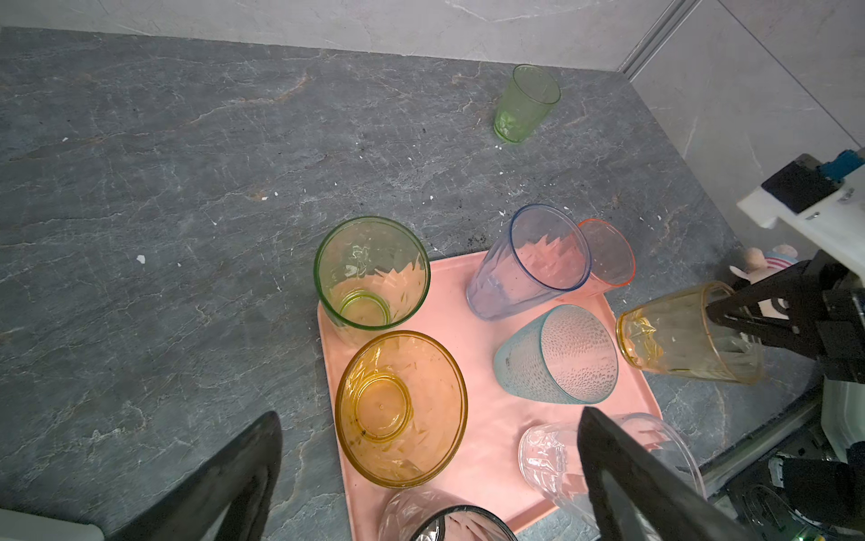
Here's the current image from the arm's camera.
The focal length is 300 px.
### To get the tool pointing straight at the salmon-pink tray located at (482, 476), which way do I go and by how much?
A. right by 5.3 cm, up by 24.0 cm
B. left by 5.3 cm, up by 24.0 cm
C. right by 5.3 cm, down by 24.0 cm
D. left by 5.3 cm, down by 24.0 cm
C

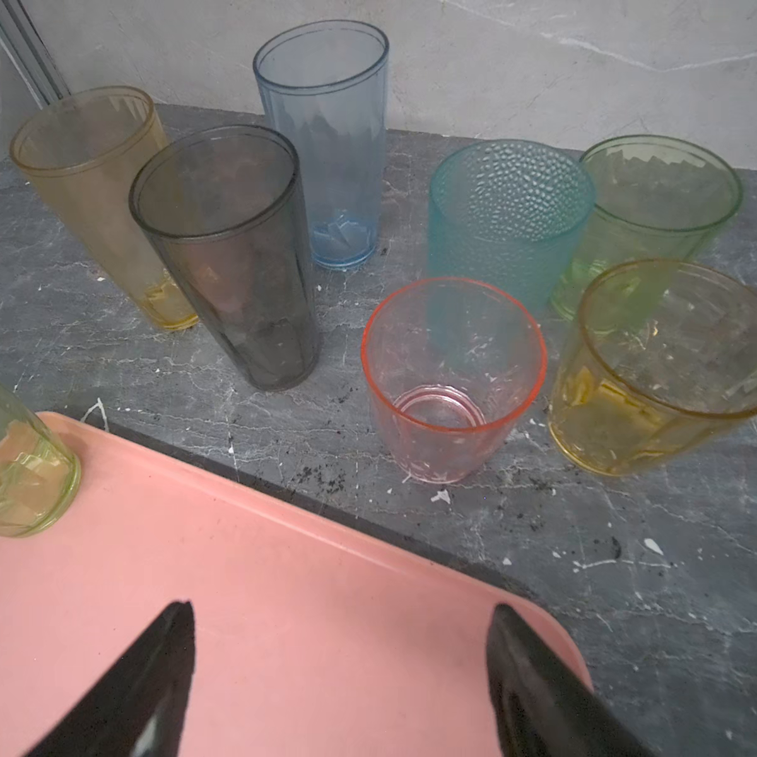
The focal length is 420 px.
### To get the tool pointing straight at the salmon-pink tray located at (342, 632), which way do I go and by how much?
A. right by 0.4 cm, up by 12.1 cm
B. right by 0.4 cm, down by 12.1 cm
B

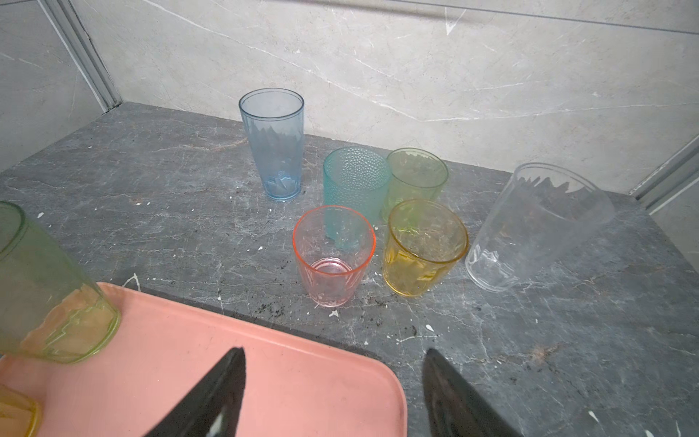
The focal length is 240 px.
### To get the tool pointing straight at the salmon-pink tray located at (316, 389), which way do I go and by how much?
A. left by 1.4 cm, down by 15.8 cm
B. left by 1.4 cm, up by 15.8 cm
A

